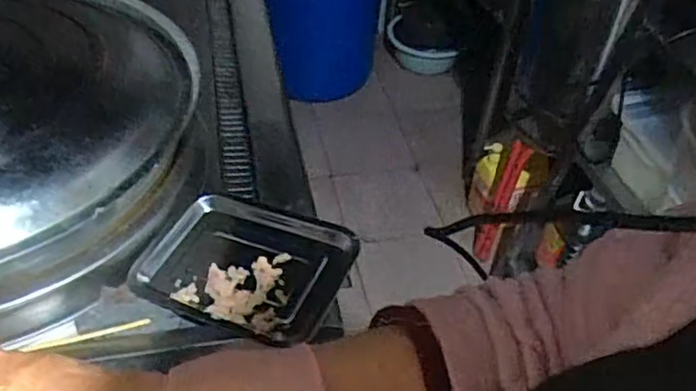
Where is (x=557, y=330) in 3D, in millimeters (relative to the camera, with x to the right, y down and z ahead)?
(110, 71, 324)

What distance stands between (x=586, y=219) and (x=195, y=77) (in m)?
1.005

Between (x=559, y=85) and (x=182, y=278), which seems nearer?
(x=182, y=278)

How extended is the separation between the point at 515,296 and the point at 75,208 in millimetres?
501

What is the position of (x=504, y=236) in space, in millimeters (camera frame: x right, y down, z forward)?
(484, 126, 1917)

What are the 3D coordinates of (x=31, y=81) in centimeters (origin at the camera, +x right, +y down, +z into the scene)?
(-39.4, -14.3, 77.3)

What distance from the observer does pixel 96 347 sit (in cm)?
69.4

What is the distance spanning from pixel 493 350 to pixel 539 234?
5.370 feet

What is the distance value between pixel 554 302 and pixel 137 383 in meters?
0.219

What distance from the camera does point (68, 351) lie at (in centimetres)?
68.5

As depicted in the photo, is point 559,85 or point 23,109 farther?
point 559,85

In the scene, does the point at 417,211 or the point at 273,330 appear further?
the point at 417,211

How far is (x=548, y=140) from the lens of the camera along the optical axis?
1599mm

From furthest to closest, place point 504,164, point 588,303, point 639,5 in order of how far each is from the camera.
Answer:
point 504,164 > point 639,5 > point 588,303

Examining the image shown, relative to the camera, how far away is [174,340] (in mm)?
710

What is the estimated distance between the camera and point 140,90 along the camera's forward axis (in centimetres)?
84.0

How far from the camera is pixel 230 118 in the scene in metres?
1.063

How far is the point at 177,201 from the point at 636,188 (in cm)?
102.9

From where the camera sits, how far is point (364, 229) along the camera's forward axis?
2088mm

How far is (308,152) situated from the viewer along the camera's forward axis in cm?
204.8

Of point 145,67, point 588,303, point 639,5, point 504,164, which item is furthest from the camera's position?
point 504,164

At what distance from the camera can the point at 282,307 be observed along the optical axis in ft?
2.423

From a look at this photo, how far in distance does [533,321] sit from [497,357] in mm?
28
